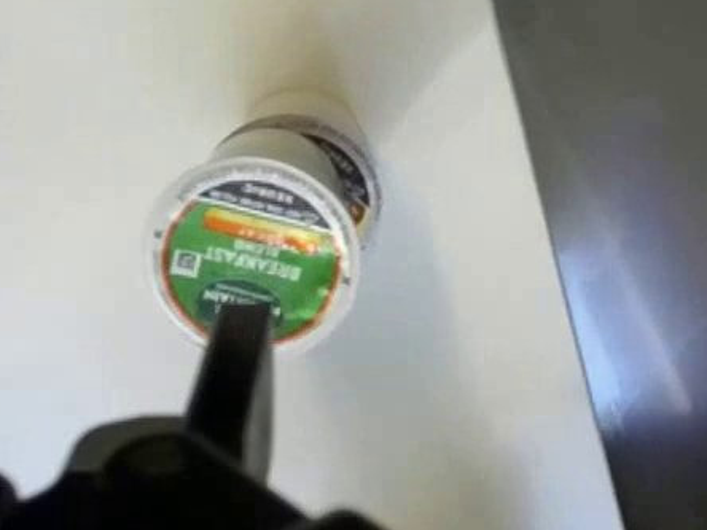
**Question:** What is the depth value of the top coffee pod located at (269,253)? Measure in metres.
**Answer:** 0.263 m

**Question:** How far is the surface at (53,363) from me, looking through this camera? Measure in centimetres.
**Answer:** 37.7 cm

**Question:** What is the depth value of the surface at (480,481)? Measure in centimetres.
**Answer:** 39.3 cm

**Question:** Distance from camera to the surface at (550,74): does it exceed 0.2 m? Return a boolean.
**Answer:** true

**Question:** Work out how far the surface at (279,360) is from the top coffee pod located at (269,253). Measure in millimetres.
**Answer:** 116 mm

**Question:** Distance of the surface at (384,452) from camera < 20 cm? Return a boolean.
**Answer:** false

